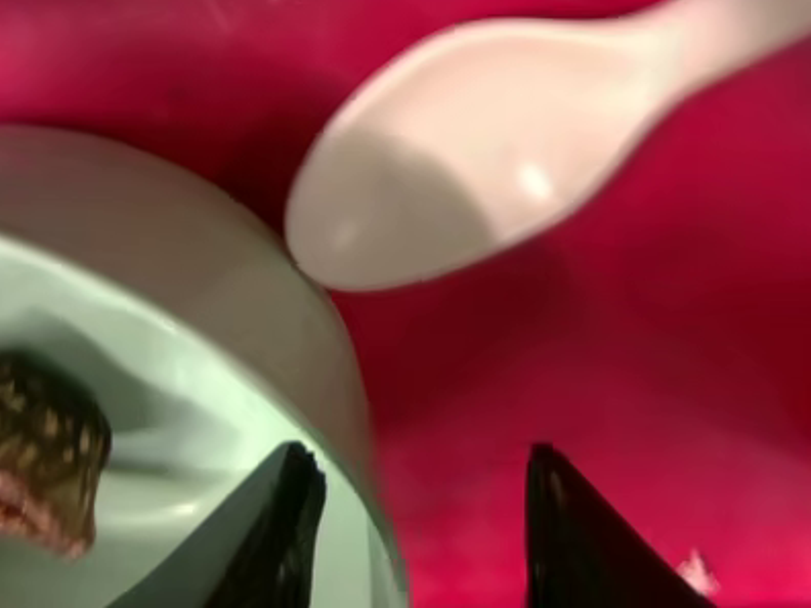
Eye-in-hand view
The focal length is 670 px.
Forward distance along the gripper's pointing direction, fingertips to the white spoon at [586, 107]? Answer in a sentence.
Depth-wise, along the approach, the white spoon at [586, 107] lies in front of the fingers by 1.7 centimeters.
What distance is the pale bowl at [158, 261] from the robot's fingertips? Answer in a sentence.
The gap between the jaw tips and the pale bowl at [158, 261] is about 4.7 centimeters.
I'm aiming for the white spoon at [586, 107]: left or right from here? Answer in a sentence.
To line up with the white spoon at [586, 107], the gripper must shift right.
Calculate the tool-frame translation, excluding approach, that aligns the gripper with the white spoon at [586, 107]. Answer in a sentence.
The in-plane displacement from the gripper axis to the white spoon at [586, 107] amounts to 2.3 centimeters to the right and 4.9 centimeters up.
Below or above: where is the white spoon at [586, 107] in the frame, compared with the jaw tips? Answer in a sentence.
The white spoon at [586, 107] appears above the jaw tips in the frame.
